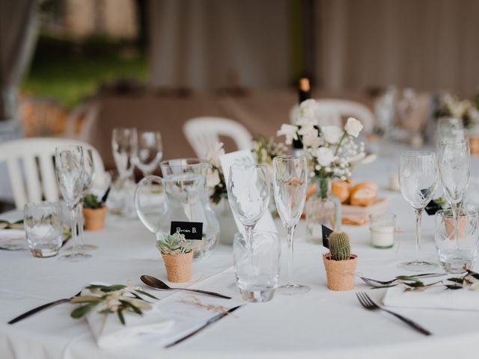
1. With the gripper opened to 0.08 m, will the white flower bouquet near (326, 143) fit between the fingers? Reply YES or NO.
NO
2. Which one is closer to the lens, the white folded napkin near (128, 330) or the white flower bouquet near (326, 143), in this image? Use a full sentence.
In the comparison between the white folded napkin near (128, 330) and the white flower bouquet near (326, 143), the closer to the camera is the white folded napkin.
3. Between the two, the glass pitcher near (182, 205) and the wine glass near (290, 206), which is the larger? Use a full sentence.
Of the glass pitcher near (182, 205) and the wine glass near (290, 206), the bigger one in real life is the wine glass.
